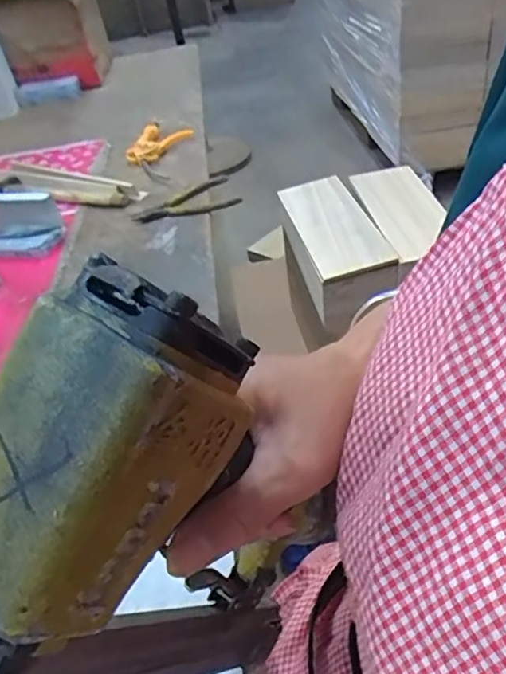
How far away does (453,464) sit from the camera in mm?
162

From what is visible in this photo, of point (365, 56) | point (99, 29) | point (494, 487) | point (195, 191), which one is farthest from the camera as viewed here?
point (365, 56)

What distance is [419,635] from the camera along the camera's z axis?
0.16 meters

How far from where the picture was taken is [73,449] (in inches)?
6.02

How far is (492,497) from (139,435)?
0.319 ft

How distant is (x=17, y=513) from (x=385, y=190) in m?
0.88

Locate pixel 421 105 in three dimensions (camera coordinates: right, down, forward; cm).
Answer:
(56.0, -75.8, 195.6)

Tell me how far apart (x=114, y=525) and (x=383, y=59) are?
2.19 m

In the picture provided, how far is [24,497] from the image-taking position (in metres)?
0.15

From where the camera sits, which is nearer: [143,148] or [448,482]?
[448,482]

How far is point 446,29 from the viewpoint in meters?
1.83

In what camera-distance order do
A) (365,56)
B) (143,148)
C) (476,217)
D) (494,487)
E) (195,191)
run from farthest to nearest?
1. (365,56)
2. (143,148)
3. (195,191)
4. (476,217)
5. (494,487)

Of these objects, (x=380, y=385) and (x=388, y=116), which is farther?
(x=388, y=116)

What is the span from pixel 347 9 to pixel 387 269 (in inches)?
89.78

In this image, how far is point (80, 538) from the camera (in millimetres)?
153

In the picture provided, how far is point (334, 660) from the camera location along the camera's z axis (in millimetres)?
318

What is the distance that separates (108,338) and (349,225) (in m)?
0.71

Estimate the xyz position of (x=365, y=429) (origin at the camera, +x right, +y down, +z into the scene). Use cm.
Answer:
(4.3, 3.5, 21.8)

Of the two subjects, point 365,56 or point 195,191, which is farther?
point 365,56

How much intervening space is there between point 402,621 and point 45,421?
116 millimetres

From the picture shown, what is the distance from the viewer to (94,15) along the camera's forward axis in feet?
4.72

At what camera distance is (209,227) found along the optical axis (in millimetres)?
812

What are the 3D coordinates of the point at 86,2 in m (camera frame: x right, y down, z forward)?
(-0.368, -0.742, 1.407)
